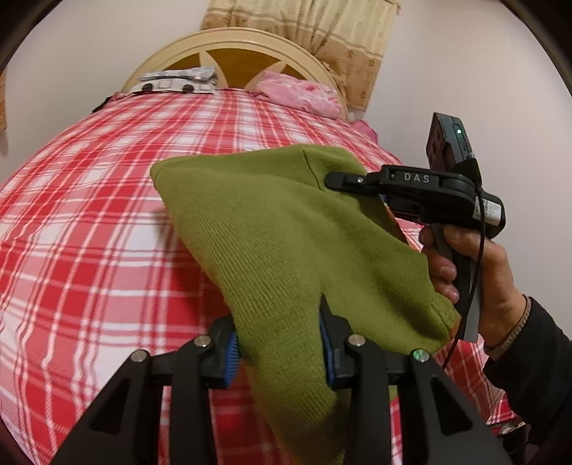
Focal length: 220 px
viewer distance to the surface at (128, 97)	0.850 m
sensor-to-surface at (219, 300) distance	0.199 m
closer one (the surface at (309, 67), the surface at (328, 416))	the surface at (328, 416)
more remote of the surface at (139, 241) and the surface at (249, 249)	the surface at (139, 241)
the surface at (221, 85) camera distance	1.275 m
